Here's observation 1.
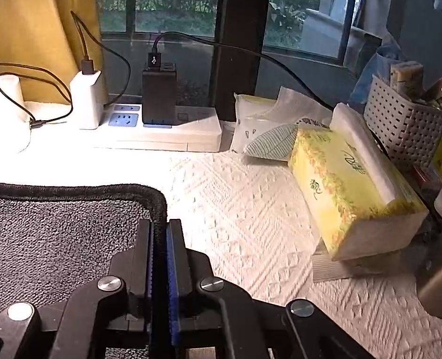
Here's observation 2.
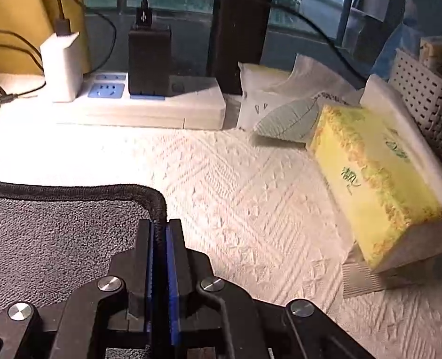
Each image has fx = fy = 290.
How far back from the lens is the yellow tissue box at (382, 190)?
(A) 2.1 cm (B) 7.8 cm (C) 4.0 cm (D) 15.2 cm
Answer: D
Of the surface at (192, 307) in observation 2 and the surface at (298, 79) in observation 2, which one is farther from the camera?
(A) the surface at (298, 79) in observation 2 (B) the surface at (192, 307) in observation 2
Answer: A
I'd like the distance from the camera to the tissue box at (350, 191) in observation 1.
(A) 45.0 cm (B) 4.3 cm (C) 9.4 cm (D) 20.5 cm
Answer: D
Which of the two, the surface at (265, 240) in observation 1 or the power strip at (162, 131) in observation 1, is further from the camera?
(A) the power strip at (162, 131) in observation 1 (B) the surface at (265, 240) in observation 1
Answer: A
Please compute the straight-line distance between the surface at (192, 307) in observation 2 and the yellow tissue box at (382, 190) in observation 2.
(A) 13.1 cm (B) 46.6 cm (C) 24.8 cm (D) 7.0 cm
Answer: A
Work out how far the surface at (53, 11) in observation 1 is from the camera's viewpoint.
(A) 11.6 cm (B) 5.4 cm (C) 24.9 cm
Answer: C
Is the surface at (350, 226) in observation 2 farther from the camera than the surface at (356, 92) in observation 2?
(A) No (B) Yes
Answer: A
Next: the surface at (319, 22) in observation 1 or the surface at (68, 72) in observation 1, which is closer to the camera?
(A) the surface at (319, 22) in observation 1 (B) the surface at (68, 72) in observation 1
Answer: B
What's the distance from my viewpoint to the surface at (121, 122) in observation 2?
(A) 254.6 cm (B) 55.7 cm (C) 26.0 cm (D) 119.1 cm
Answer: C
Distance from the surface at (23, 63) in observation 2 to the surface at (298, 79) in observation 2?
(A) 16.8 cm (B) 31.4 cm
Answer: B
